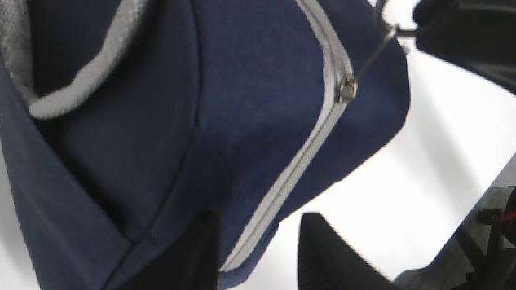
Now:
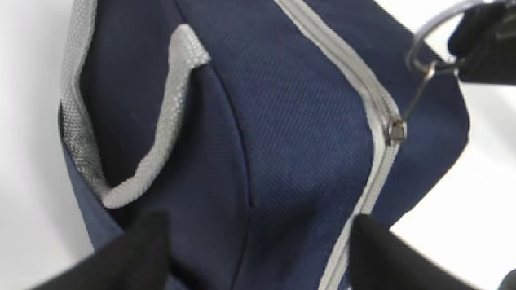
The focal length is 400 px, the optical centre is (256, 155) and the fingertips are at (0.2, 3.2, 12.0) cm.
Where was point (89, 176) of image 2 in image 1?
[17, 82]
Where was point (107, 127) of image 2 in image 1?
[48, 36]
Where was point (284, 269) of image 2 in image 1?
[212, 206]
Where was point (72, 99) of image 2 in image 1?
out of view
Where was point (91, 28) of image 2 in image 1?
out of view
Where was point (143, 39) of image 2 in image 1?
out of view
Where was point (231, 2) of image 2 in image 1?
out of view
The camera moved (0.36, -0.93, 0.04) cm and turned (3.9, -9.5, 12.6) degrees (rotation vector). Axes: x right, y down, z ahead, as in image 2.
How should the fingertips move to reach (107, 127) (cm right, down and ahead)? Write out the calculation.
In image 1: (48, 36)
Lens distortion: small
With the camera's turn undone = (48, 36) rotated by (-3.9, 9.5, -12.6) degrees = (112, 109)
Shift in y = 109 - 127 = -18 px
Pixels from centre = 109 - 155 = -46 px
Depth = (focal length · move down - pixels from centre · move ahead) / shift = (400 · (-0.93) - (-46) · 0.04) / (-18) = (-372 - (-1.84)) / (-18) = -370.16 / (-18) = 20.6 cm
Right of the camera = (x - centre x) · depth / focal length = (107 - 256) · 20.6 / 400 = -7.7 cm
Down from the camera = (y - centre y) · depth / focal length = (127 - 155) · 20.6 / 400 = -1.4 cm
From the fingertips = (right, down, depth) - fingertips = (-7.7, -1.4, 20.6) - (0.2, 3.2, 12.0) = (-7.9, -4.6, 8.6) cm
Between the fingers? no
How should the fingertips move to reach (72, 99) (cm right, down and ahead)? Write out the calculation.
In image 1: out of view, so can't triangulate
Depth by eye ≈ 22.2 cm
Right of the camera = (x - centre x) · depth / focal length = (72 - 256) · 22.2 / 400 = -10.2 cm
Down from the camera = (y - centre y) · depth / focal length = (99 - 155) · 22.2 / 400 = -3.1 cm
From the fingertips = (right, down, depth) - fingertips = (-10.2, -3.1, 22.2) - (0.2, 3.2, 12.0) = (-10.4, -6.3, 10.2) cm
Between the fingers? no
